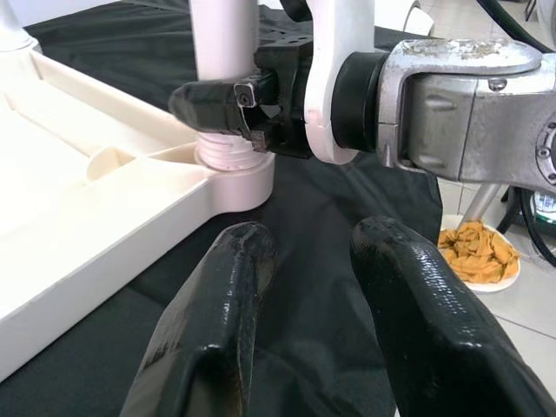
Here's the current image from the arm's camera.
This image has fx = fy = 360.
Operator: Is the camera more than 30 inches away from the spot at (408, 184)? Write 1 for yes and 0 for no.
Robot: 0
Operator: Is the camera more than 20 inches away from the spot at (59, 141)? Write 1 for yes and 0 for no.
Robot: 0
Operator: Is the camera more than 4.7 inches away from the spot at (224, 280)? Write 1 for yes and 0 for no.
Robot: 0
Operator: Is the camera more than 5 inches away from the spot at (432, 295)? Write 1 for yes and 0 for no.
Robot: 0
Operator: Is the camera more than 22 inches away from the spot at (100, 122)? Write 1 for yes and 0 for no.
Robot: 0
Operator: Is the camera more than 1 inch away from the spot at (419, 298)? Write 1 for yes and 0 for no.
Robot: 1
